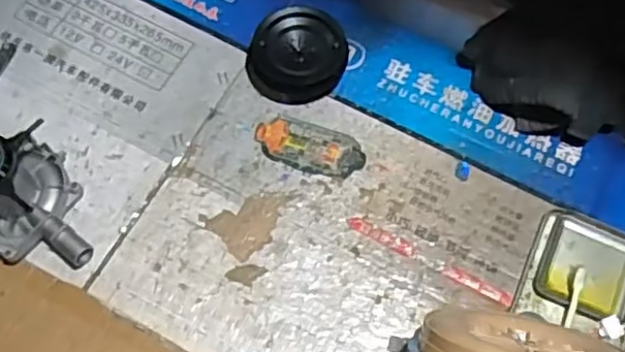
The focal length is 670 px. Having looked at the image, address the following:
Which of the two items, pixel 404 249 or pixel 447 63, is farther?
pixel 447 63

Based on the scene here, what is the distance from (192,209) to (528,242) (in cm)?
36.4

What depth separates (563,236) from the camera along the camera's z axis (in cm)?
70.6

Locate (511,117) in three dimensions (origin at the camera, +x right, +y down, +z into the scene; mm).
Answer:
(229, -67, 764)

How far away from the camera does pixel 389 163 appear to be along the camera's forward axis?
29.57 inches

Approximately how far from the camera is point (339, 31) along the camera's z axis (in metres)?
0.765

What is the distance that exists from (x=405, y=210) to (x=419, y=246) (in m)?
0.045

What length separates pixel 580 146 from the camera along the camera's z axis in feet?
2.461

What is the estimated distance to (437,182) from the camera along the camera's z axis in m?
0.742

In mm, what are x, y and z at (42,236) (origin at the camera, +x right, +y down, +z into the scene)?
(-287, 65, 733)

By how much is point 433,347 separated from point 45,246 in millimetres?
560

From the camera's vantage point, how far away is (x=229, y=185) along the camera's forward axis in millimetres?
751

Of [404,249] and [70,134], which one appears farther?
[70,134]

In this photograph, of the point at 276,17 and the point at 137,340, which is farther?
the point at 276,17

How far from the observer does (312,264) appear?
70.8cm

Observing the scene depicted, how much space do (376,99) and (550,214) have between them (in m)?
0.235

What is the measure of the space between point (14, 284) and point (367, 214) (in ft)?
1.256

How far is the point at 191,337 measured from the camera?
67.9 centimetres

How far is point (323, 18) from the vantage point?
0.761m

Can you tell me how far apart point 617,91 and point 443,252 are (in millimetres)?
246

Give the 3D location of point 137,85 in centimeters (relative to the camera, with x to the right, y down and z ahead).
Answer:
(-20.7, -10.8, 81.8)
